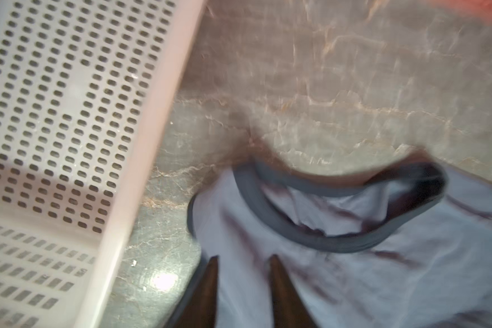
(1) Gripper frame: the white perforated basket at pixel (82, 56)'s up/down offset from the tool axis, in millimetres?
Solution: 87 mm up.
(2) Gripper frame: the grey cloth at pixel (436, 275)'s up/down offset from the tool axis, in millimetres?
Solution: 131 mm down.
(3) How much reach is still needed along the approach axis to get level with the white perforated basket, in millimetres?
Solution: Roughly 157 mm.
